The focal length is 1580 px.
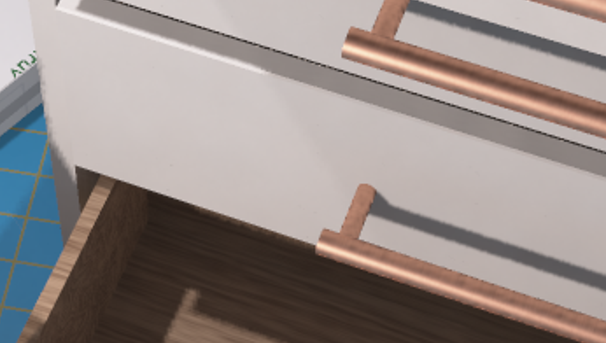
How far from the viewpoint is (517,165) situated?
0.60 m

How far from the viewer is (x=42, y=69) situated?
2.221 feet

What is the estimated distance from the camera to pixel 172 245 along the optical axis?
2.747 ft

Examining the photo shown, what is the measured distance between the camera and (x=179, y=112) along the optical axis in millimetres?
647

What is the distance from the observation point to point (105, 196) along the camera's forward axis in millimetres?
746

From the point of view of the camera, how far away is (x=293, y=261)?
829 mm

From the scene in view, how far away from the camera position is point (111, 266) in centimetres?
79.7
